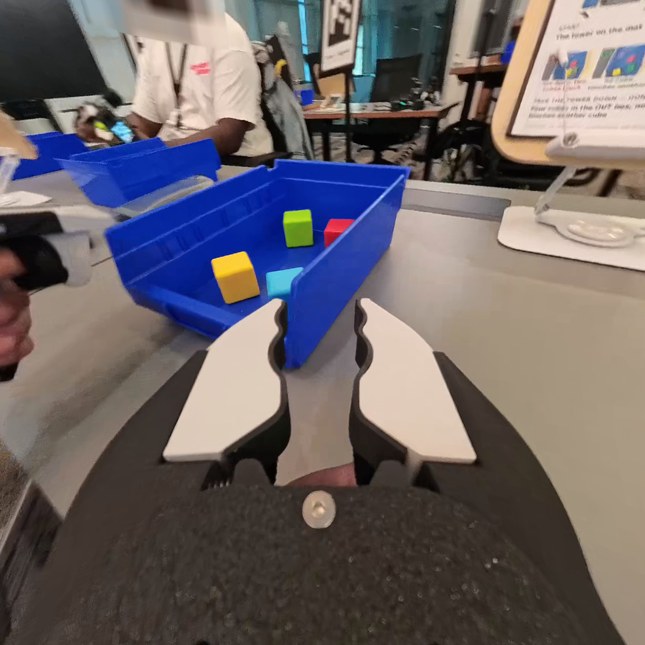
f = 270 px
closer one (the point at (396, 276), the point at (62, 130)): the point at (396, 276)
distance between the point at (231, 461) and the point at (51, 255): 239mm
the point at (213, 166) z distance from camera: 745mm
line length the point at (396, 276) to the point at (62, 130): 4084mm
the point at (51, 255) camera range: 200mm
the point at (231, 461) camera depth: 63mm
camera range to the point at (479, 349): 252mm
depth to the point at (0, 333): 193mm
